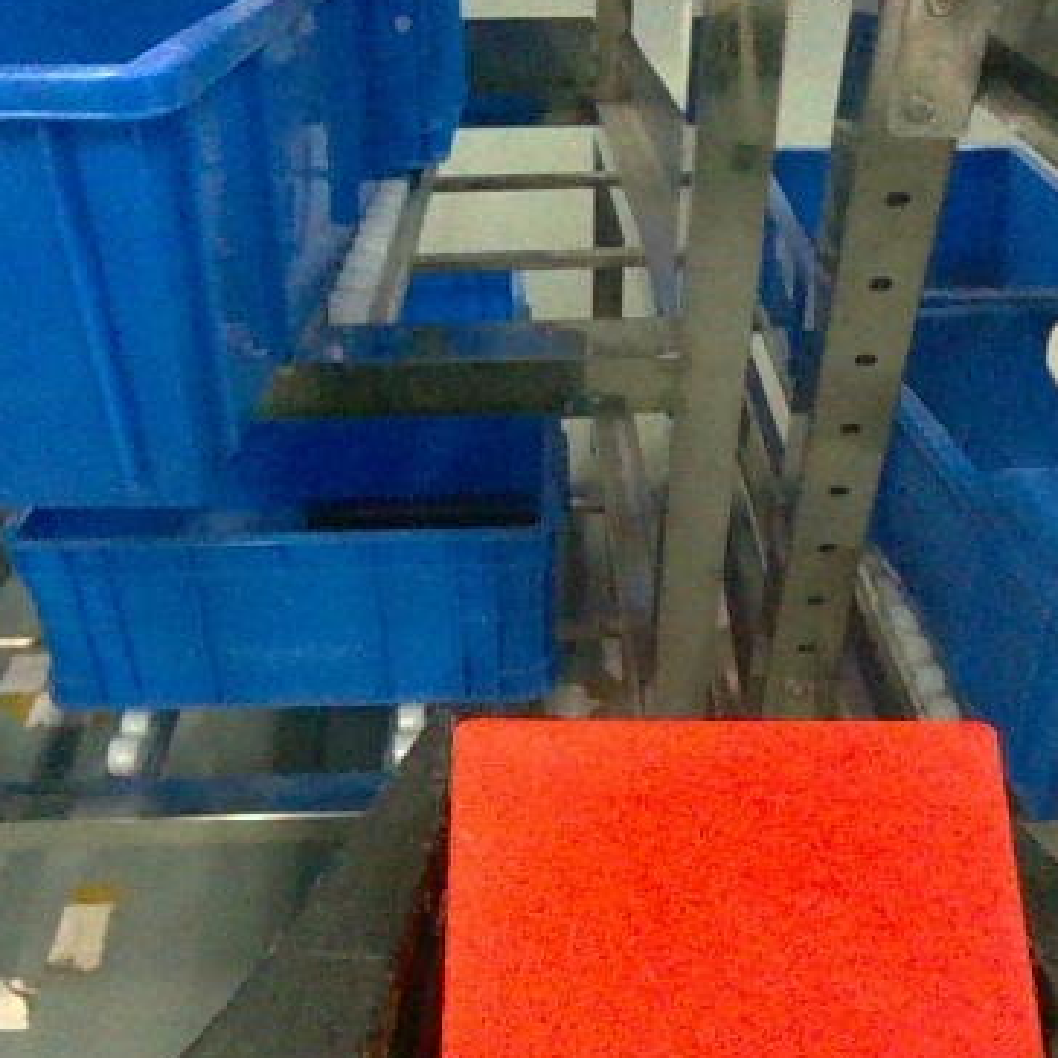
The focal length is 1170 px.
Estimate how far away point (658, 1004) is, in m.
0.065
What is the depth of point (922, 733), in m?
0.074
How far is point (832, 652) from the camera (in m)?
0.809
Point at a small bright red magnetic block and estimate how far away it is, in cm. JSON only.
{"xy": [736, 937], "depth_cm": 6.8}
